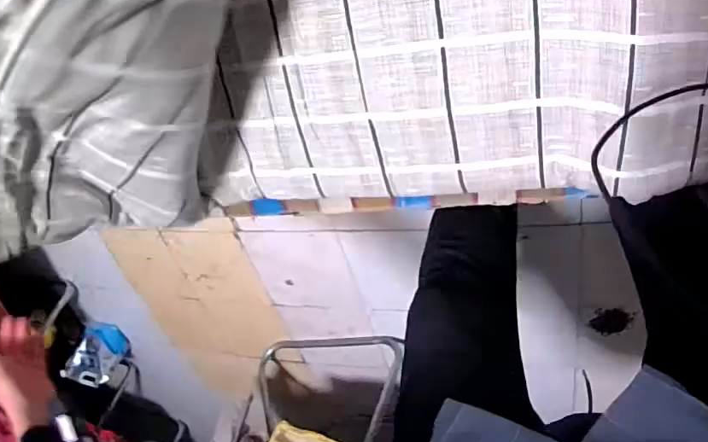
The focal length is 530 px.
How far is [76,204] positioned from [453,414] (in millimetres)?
508

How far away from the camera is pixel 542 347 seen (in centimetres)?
151.8

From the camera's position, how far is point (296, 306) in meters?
1.692

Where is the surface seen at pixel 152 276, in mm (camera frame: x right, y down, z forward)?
(-757, 217, 1847)

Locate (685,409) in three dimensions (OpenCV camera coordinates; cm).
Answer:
(32.0, 20.5, 43.1)

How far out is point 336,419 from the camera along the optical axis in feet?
6.638

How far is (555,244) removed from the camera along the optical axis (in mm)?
1213

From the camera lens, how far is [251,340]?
6.217ft

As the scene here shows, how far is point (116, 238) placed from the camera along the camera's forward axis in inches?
68.85

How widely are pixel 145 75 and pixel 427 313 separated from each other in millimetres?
429

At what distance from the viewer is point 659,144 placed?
49.2 cm

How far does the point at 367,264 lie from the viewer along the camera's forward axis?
1.466m

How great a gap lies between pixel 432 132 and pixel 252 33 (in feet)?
0.790

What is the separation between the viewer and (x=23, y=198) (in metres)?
0.522

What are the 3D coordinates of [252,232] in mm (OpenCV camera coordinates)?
(-293, 37, 1498)
